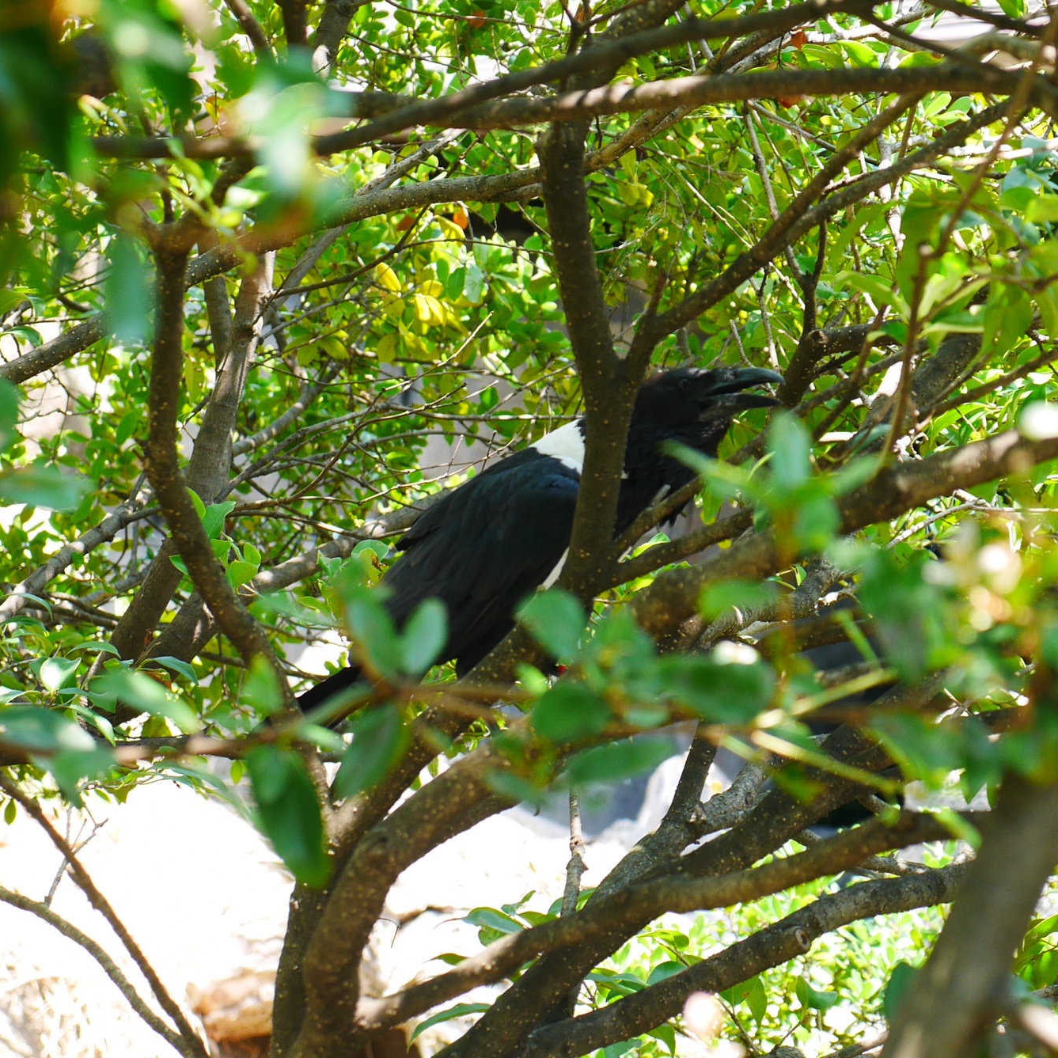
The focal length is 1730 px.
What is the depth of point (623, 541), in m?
1.517
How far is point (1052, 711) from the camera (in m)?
0.952
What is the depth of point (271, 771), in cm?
96.9
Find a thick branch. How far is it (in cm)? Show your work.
Position in the image: (171, 461)
Endpoints: (155, 243), (244, 657)
Apparent span = √((244 − 155)² + (657 − 243)²) = 423 px
True span ≈ 32.0 cm
Distance from the camera = focal length × true span ÷ apparent span = 1730 × 32.0 ÷ 423 = 130.9 cm
